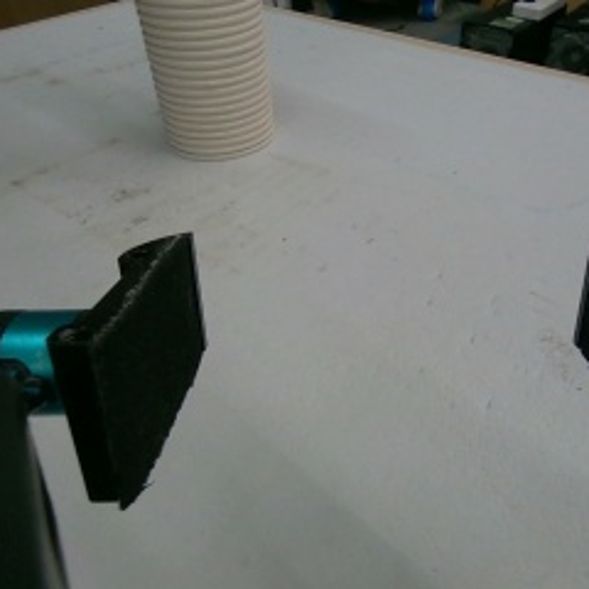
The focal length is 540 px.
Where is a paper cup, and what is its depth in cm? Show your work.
Position in the image: (202, 33)
Edges: (155, 83), (265, 69)
Size in the image = √((265 − 155)² + (83 − 69)²) = 111 px
Real size ≈ 6.6 cm
Depth = focal length × real size ÷ size in the image = 540 × 6.6 ÷ 111 = 32.1 cm
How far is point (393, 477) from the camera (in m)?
0.178
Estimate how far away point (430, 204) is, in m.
0.300
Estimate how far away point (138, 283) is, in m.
0.088
